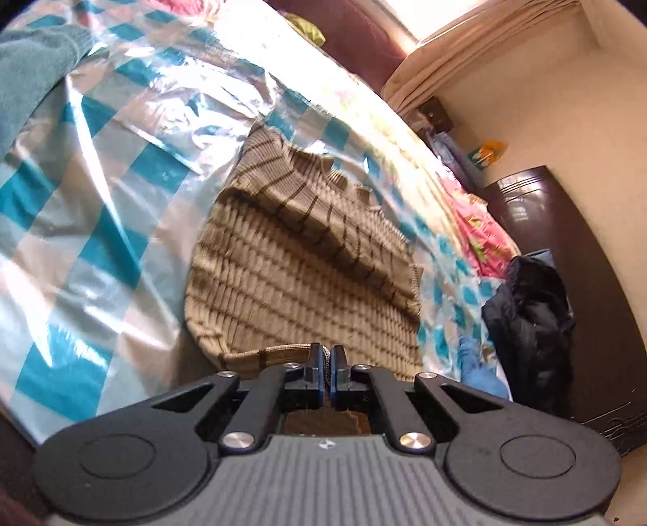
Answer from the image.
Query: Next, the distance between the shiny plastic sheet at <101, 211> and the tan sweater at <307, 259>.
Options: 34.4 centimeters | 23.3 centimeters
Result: 23.3 centimeters
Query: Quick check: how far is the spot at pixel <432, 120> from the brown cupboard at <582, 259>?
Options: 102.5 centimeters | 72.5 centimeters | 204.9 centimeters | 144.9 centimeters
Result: 144.9 centimeters
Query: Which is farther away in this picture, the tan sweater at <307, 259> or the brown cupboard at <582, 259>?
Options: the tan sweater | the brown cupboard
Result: the brown cupboard
